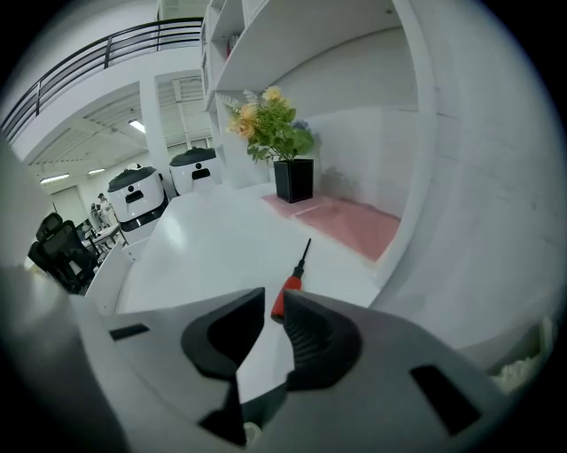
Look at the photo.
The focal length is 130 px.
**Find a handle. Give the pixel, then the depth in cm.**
(278, 308), 13.7 centimeters

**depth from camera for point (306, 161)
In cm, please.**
About 36.2 centimeters from the camera.

